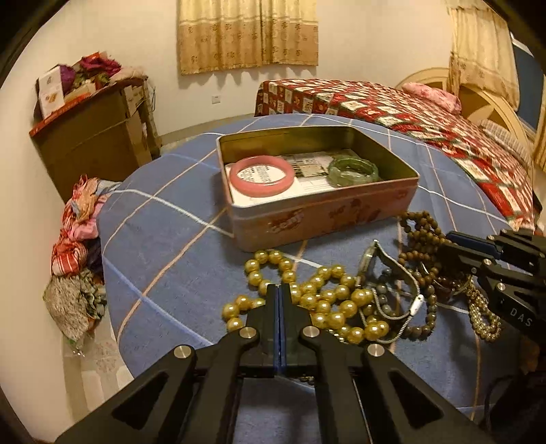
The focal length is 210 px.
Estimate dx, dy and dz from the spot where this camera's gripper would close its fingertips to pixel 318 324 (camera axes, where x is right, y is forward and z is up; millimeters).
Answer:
(26, -15, -19)

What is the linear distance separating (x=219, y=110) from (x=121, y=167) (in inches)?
57.67

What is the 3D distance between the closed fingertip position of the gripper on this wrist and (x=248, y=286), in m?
0.028

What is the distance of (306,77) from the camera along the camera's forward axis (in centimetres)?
196.2

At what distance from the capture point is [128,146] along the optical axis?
0.808 m

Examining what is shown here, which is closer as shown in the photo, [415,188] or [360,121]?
[415,188]

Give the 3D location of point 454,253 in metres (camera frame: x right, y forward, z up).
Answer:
(0.144, 0.122, -0.015)

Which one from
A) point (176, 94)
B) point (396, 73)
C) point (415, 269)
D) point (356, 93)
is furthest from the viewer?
point (396, 73)

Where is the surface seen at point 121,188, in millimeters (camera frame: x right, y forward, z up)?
(-251, 270, 77)

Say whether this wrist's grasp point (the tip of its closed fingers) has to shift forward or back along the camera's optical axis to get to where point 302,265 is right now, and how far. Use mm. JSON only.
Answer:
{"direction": "forward", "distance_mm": 35}

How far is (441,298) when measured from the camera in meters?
0.135

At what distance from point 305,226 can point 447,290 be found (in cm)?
13.8

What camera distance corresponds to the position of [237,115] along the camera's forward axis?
2.047 m

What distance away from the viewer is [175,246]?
170 mm

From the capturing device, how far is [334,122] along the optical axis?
1.301 feet

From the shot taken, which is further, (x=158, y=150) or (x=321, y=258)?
(x=158, y=150)

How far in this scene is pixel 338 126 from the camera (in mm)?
268

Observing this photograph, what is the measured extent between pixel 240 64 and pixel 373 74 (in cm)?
186.3

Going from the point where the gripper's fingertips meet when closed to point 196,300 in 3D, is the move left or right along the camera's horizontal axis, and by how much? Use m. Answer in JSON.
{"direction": "left", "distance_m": 0.056}

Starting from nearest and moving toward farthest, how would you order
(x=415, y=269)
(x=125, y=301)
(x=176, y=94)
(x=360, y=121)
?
1. (x=125, y=301)
2. (x=415, y=269)
3. (x=360, y=121)
4. (x=176, y=94)

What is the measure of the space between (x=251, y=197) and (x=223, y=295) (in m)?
0.117

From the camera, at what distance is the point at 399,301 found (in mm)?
140

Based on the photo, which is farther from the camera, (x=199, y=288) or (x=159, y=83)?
(x=159, y=83)

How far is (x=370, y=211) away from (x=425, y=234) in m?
0.057

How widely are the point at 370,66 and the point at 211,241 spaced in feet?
10.853

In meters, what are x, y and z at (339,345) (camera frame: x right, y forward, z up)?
(0.025, 0.070, -0.042)

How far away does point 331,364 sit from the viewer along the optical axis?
0.200 feet
